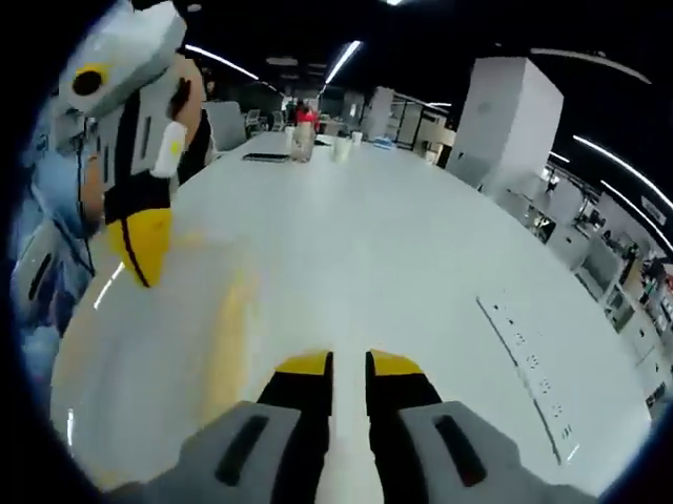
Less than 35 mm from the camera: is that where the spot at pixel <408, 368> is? No.
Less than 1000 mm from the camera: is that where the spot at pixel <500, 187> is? No.
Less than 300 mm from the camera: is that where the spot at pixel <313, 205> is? No.
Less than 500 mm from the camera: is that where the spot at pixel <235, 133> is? No.
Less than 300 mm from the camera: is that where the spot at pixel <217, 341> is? Yes.
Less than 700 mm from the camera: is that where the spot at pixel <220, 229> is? Yes.
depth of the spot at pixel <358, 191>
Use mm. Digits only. 546
